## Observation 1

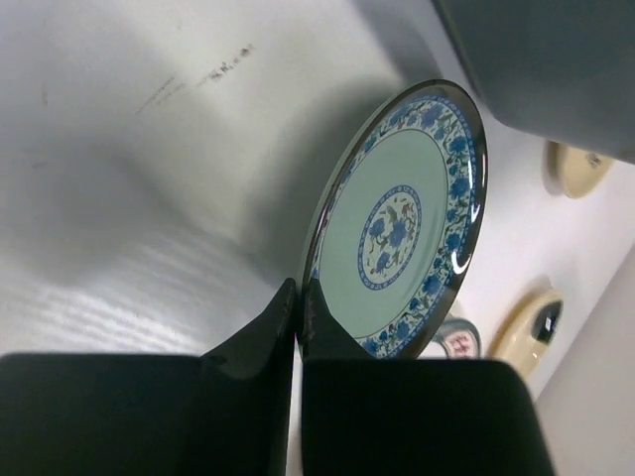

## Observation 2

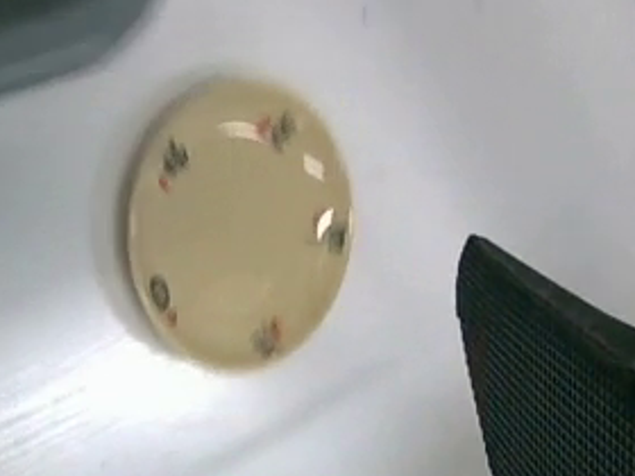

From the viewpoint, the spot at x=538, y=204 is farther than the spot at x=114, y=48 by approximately 42.2 centimeters.
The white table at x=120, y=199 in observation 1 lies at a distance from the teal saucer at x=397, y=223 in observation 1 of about 13.5 centimeters.
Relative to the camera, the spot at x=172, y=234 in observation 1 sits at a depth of 14.3 centimeters.
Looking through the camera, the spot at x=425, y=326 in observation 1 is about 24.0 centimeters away.
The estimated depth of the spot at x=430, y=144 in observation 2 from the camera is 58.7 centimeters.
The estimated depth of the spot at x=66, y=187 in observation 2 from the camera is 40.4 centimeters.
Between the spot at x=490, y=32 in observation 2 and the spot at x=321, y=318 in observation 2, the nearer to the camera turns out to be the spot at x=321, y=318 in observation 2.
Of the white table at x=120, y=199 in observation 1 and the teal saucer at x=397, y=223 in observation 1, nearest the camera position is the white table.
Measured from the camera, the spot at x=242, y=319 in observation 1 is 18.0 centimeters away.
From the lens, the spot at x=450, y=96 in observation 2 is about 59.9 centimeters away.
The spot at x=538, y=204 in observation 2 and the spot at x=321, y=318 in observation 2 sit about 24.2 centimeters from each other.
